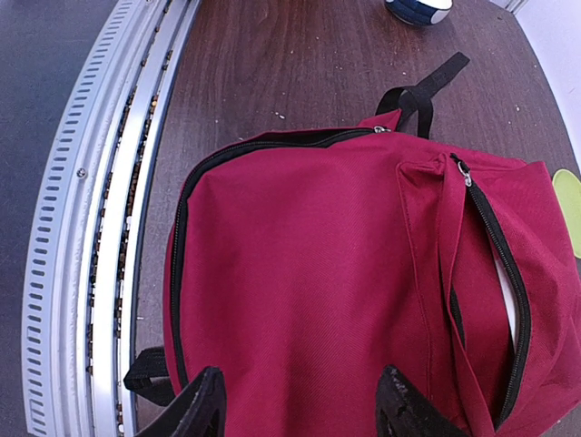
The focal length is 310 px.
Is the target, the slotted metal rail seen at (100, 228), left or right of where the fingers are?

left

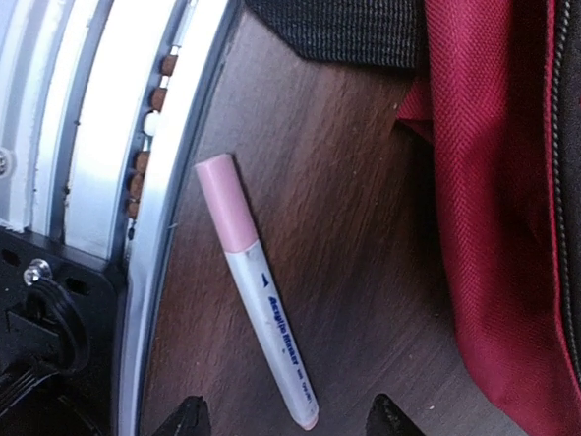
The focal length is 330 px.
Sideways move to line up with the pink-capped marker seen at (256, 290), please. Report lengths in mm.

10 to the left

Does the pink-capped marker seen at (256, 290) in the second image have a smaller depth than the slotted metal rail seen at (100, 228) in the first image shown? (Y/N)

Y.

